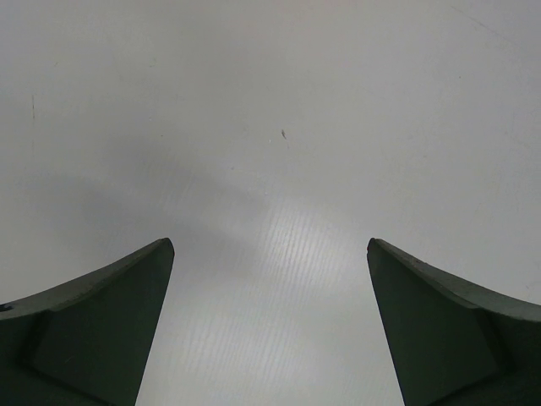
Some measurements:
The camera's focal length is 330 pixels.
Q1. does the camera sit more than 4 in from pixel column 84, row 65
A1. yes

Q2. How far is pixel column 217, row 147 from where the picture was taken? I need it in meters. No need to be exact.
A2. 0.26 m

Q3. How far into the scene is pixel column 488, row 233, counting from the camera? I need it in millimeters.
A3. 312 mm

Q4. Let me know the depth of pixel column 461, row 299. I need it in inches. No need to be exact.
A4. 3 in

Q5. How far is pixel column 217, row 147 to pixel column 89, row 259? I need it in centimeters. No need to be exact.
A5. 13 cm

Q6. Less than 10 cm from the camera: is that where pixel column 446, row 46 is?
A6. no

